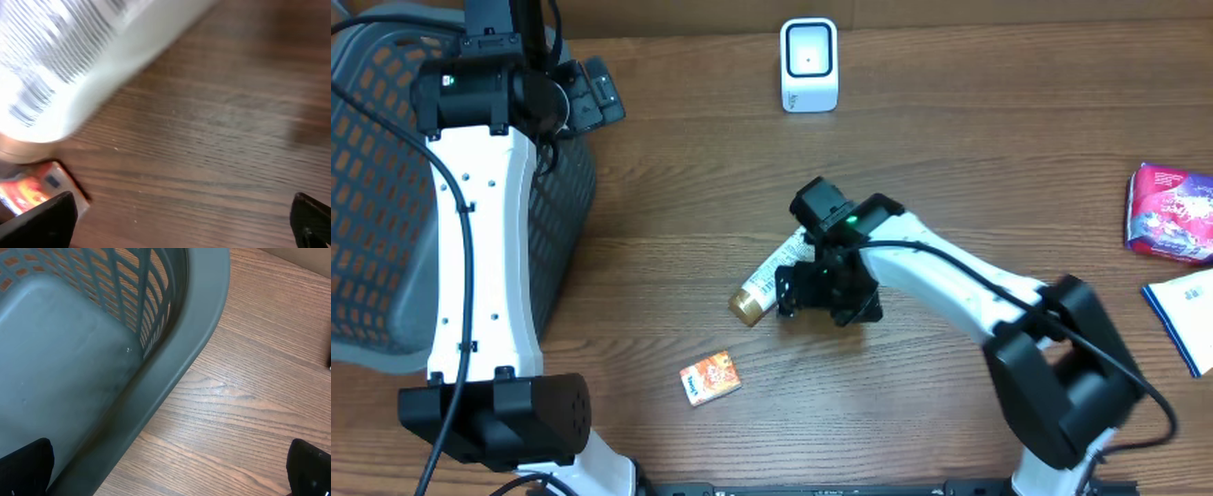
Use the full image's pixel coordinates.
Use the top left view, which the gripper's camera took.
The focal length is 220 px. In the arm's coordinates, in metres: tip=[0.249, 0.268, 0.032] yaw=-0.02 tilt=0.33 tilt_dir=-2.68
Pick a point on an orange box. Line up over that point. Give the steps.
Orange box: pixel (29, 189)
Going straight down, the gripper lands at: (203, 147)
Offset right in the image ≈ -0.130 m
Offset up in the image ≈ -0.057 m
Image right, in the arm's axes = (cos(yaw), sin(yaw)) = (cos(-0.02), sin(-0.02)) = (1.000, -0.020)
Image up, in the arm's axes = (-sin(yaw), cos(yaw)) = (0.020, 1.000)
Move = offset right × image right + offset up × image up = -0.130 × (1.000, -0.020) + (-0.057) × (0.020, 1.000) = (-0.131, -0.054) m
Goal = tip + move = (0.249, 0.268) + (-0.131, -0.054) = (0.118, 0.214) m
Length of the move = √((-0.131)² + (-0.054)²) = 0.142 m
Lined up already (within 0.02 m)? 0.142 ≥ 0.02, so no
